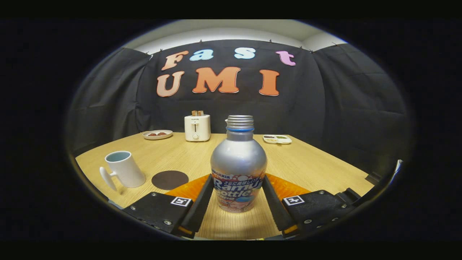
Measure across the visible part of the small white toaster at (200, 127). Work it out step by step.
Real size ≈ 15.3 cm
Edges: (184, 128), (210, 127)
Apparent size = √((210 − 184)² + (128 − 127)²) = 26 px
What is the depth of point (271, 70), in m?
0.763
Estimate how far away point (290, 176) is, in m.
0.268
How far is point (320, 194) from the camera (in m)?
0.063
